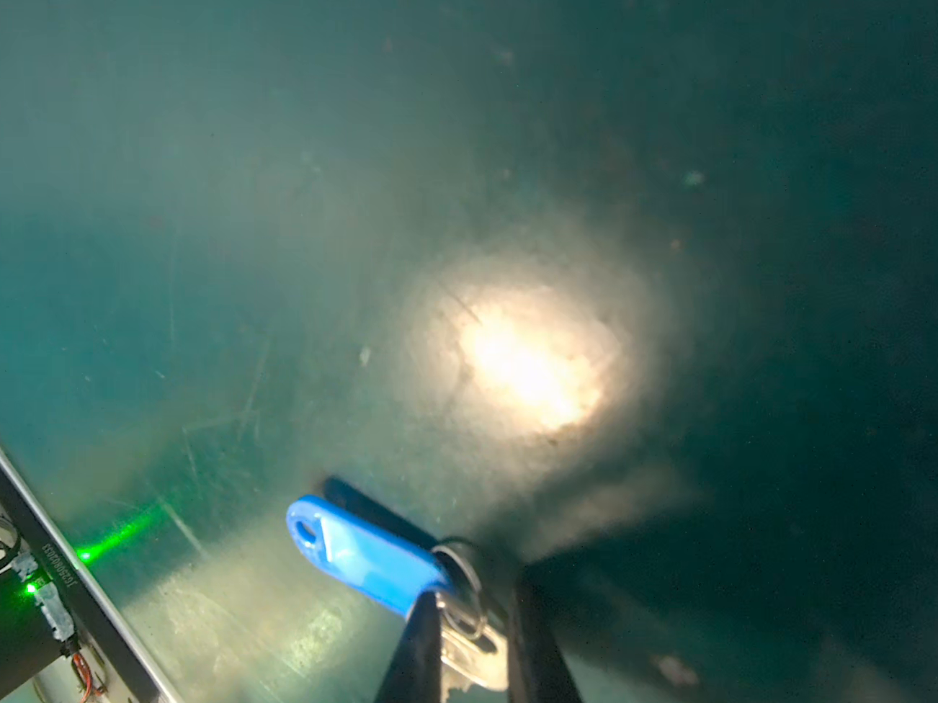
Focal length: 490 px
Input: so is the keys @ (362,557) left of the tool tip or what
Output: yes
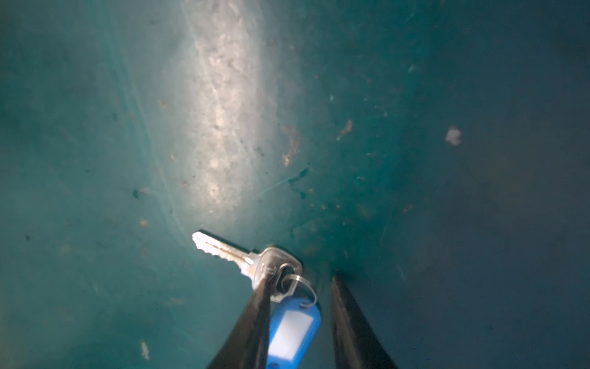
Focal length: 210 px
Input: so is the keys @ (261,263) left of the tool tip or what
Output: yes
